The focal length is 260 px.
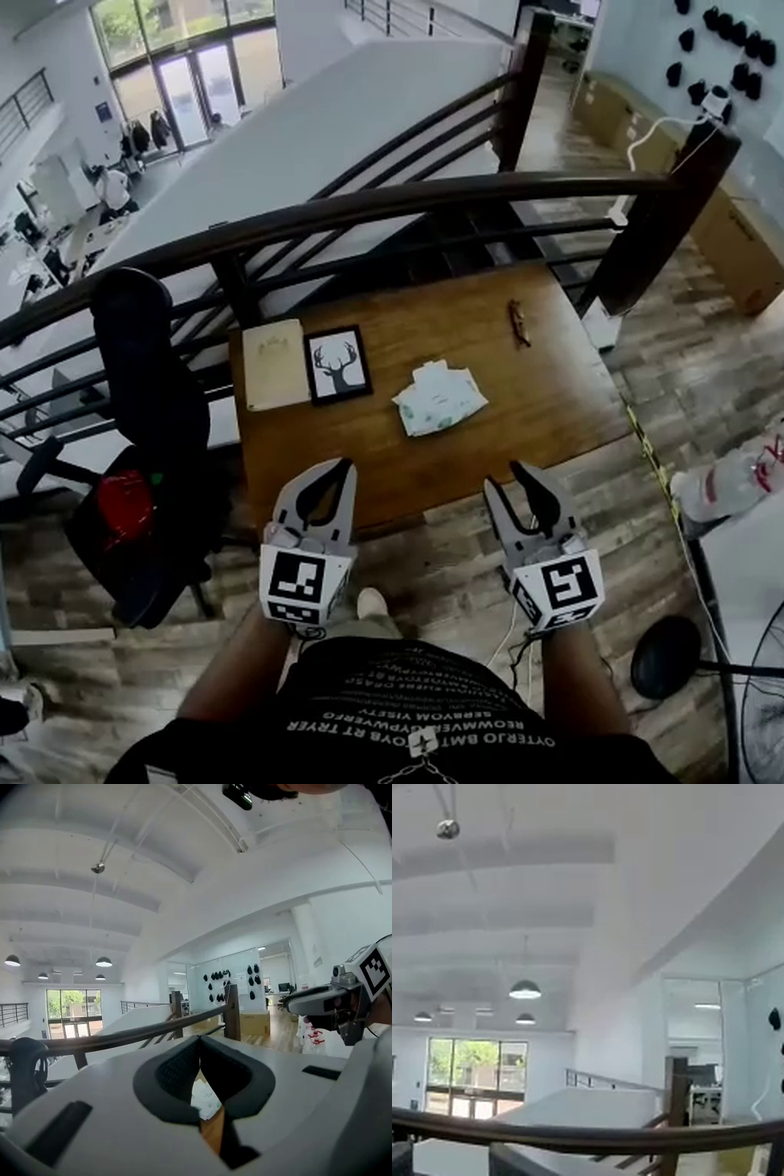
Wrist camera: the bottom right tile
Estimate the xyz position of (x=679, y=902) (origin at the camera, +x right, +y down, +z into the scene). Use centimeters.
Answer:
(70.0, -56.8, 211.1)

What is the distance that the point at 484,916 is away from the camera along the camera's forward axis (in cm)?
397.6

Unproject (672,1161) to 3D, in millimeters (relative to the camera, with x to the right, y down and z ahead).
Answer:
(826, 1422, 2049)

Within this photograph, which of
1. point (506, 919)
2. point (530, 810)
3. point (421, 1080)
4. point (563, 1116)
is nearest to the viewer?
point (563, 1116)

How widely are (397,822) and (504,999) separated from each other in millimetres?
4701

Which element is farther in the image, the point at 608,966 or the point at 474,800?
the point at 608,966

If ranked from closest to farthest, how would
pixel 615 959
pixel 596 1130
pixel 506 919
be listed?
pixel 596 1130 → pixel 615 959 → pixel 506 919

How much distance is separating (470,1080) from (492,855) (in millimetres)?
5079

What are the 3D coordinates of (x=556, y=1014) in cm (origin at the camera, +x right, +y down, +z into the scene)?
(-73.6, 85.0, 661.2)

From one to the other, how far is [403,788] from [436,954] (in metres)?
3.609

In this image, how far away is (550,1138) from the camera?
2.319 feet

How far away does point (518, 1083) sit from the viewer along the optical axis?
5.972m

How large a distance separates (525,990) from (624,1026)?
1.521m

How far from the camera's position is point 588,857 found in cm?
336.2

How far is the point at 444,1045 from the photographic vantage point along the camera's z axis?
18.495 feet

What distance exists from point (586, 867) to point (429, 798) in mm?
2140

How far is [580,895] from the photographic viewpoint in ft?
13.718

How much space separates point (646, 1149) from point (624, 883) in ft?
9.612

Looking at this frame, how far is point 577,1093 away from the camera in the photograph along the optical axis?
2.193 metres

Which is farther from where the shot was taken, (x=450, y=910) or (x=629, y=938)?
(x=450, y=910)

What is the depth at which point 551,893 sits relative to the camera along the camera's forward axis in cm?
399.3

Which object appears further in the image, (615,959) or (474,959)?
(474,959)

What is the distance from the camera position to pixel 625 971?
10.733 ft
